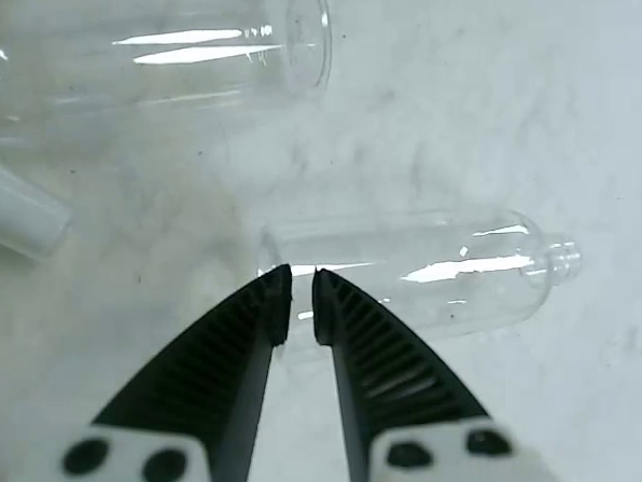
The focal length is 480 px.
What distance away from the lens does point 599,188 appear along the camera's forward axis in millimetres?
245

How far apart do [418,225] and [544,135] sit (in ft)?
0.273

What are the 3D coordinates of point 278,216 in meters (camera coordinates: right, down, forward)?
(-0.017, -0.010, 0.194)

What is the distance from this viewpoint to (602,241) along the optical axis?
245 mm

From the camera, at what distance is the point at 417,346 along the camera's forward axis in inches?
4.18

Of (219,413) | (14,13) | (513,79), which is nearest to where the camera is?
(219,413)

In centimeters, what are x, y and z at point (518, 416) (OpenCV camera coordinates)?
(9.3, 8.2, 22.8)

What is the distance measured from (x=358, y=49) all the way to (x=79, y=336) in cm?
15.5

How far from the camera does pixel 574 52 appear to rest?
9.47 inches

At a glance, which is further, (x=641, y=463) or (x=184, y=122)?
(x=641, y=463)

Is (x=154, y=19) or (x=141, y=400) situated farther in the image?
(x=154, y=19)

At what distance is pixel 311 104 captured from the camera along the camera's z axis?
19.8 centimetres

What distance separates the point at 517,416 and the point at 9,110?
0.241m

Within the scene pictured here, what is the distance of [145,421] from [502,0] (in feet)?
0.766

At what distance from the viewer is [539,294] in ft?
0.752

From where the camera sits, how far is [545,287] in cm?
23.1

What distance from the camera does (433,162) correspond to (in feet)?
0.708

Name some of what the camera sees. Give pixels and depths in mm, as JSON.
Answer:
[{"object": "topless bottle", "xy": [441, 273], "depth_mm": 212}]
